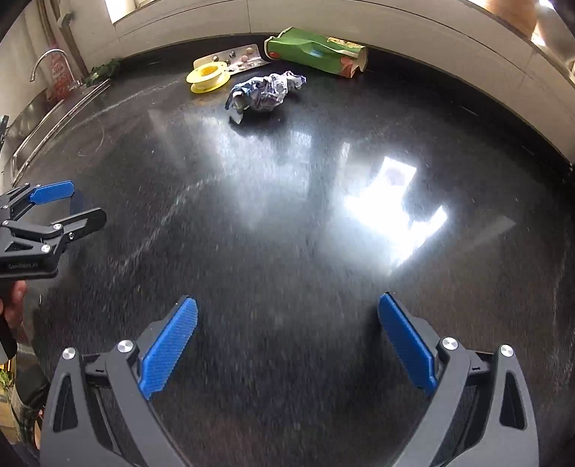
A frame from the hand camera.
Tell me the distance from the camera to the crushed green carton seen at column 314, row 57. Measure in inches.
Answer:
Maybe 9.2 in.
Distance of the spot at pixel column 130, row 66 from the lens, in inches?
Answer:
I'd say 15.6 in.
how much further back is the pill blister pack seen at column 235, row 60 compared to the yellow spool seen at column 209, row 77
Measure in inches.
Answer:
Around 2.0 in, I think.
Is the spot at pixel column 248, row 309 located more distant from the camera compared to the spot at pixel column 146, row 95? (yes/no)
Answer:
no
